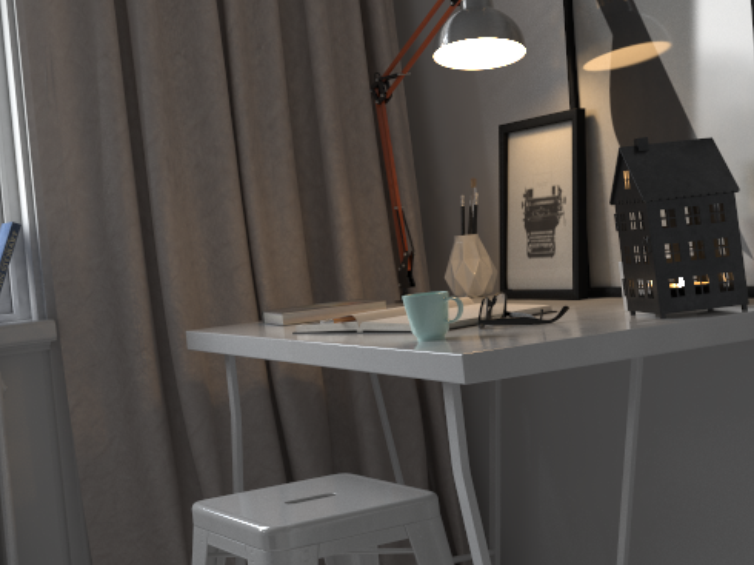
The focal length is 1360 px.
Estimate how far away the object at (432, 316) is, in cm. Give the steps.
Endpoints: (405, 310), (461, 310)
True size ≈ 7.9 cm
Apparent size = 461 - 405 = 56 px
Depth = focal length · true size / apparent size = 1360 · 7.9 / 56 = 191.9 cm
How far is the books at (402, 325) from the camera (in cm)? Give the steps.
Endpoints: (300, 325), (556, 314)
True size ≈ 41.8 cm
Apparent size = √((556 - 300)² + (325 - 314)²) = 256 px
Depth = focal length · true size / apparent size = 1360 · 41.8 / 256 = 222.1 cm
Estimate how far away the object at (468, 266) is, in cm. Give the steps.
Endpoints: (472, 233), (472, 299)
True size ≈ 13.4 cm
Apparent size = 299 - 233 = 66 px
Depth = focal length · true size / apparent size = 1360 · 13.4 / 66 = 276.1 cm
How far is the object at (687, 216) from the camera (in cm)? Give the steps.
Endpoints: (669, 141), (669, 316)
True size ≈ 24.4 cm
Apparent size = 316 - 141 = 175 px
Depth = focal length · true size / apparent size = 1360 · 24.4 / 175 = 189.6 cm
